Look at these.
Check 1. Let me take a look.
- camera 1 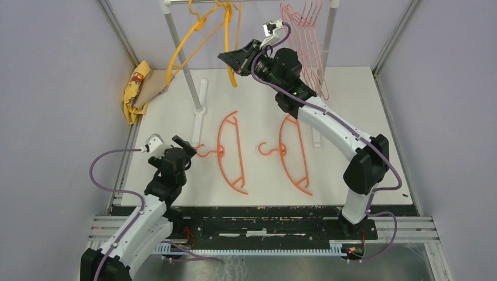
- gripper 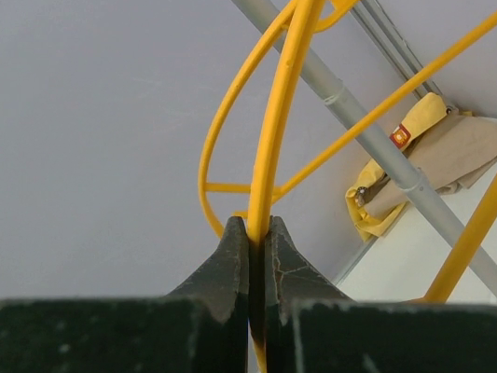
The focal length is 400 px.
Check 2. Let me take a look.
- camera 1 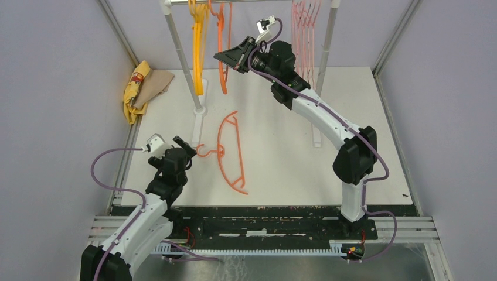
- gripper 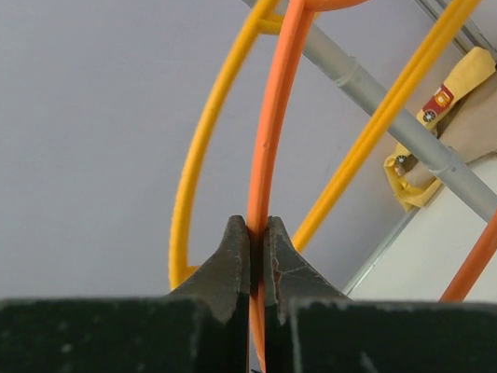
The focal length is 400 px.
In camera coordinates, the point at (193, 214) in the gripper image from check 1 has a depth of 68 cm.
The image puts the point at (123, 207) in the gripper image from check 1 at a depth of 64 cm.
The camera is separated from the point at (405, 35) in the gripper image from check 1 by 68 cm.
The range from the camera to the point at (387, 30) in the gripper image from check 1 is 68 cm.
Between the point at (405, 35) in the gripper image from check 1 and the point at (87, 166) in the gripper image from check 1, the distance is 57 cm.
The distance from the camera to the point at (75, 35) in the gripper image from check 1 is 56 cm.
